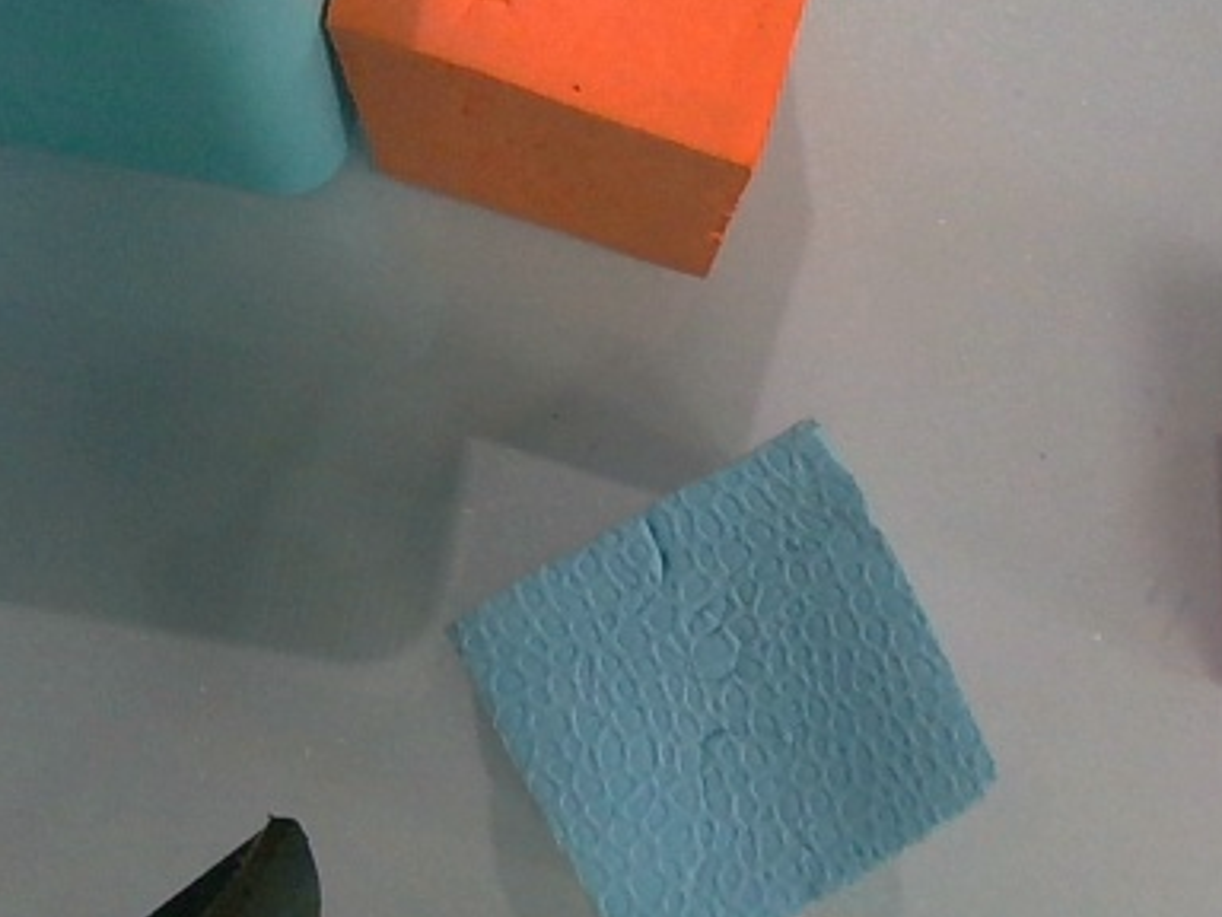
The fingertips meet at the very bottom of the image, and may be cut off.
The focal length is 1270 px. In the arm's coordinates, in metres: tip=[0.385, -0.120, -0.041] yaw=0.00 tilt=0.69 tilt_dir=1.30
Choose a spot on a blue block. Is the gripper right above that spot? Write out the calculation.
Blue block: pixel (723, 702)
Going straight down, the gripper lands at: (647, 835)
Offset right in the image ≈ 0.010 m
Offset up in the image ≈ 0.017 m
Image right, in the arm's axes = (cos(yaw), sin(yaw)) = (cos(0.00), sin(0.00)) = (1.000, 0.000)
Image up, in the arm's axes = (-sin(yaw), cos(yaw)) = (0.000, 1.000)
Move = offset right * image right + offset up * image up = 0.010 * (1.000, 0.000) + 0.017 * (0.000, 1.000) = (0.010, 0.017) m
Goal = tip + move = (0.385, -0.120) + (0.010, 0.017) = (0.395, -0.103) m
Length of the move = sqrt(0.010^2 + 0.017^2) = 0.01972 m
Lined up (within 0.02 m)? 0.01972 < 0.02, so yes
